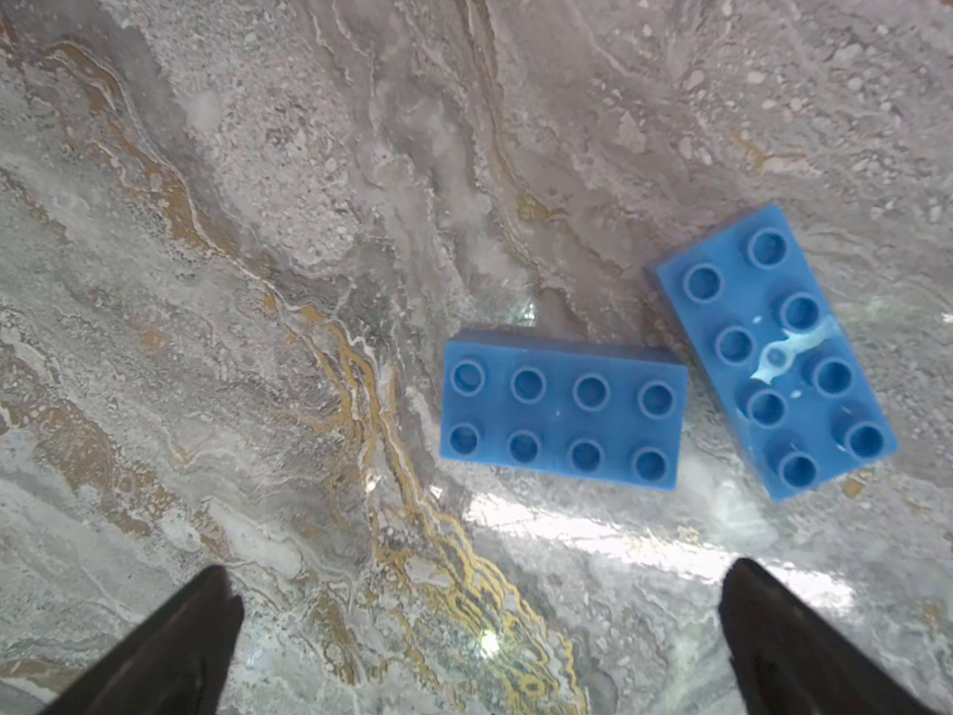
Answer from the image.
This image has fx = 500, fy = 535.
the blue lego block at 568,408 span - 0.063 metres
the blue lego block at 568,408 distance from viewpoint - 0.132 metres
